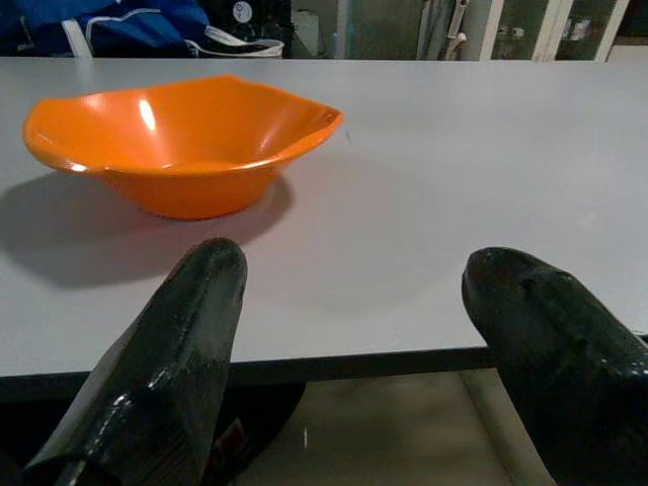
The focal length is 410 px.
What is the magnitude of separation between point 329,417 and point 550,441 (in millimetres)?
859

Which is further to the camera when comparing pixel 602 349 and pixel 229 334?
pixel 229 334

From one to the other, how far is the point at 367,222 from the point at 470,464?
74.1 cm

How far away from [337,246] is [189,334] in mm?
203

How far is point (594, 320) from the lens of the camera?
0.066m

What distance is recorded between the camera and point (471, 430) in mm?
854

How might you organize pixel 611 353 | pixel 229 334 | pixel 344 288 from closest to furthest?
pixel 611 353
pixel 229 334
pixel 344 288

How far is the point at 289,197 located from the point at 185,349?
256mm

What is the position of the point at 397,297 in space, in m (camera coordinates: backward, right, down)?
(-0.225, 0.040, 0.032)

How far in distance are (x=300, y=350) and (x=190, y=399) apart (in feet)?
0.443

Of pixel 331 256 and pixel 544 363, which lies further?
pixel 331 256

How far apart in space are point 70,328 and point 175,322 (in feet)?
0.560

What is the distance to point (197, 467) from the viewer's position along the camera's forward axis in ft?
0.215

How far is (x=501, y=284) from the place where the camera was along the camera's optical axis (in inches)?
3.36

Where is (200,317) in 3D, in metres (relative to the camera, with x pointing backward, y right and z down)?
(-0.069, -0.021, 0.013)

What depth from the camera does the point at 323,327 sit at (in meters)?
0.207

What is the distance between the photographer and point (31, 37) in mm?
760

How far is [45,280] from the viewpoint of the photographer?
228 mm

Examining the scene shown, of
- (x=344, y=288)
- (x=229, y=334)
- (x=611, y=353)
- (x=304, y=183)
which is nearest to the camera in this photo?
(x=611, y=353)

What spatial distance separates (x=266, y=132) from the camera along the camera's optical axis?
33.6 centimetres

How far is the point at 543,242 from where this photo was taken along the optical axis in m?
0.277

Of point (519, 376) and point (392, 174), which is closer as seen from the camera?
point (519, 376)

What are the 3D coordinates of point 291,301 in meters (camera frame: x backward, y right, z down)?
(-0.222, -0.018, 0.034)
